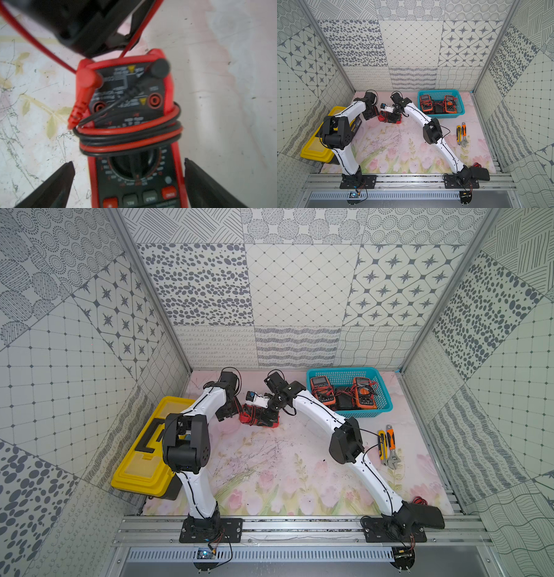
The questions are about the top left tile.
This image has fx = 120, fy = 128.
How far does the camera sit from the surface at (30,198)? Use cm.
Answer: 5.6
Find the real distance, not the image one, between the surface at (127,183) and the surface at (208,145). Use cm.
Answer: 13.1
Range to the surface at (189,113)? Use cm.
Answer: 17.8
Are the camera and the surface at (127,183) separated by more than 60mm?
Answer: Yes.
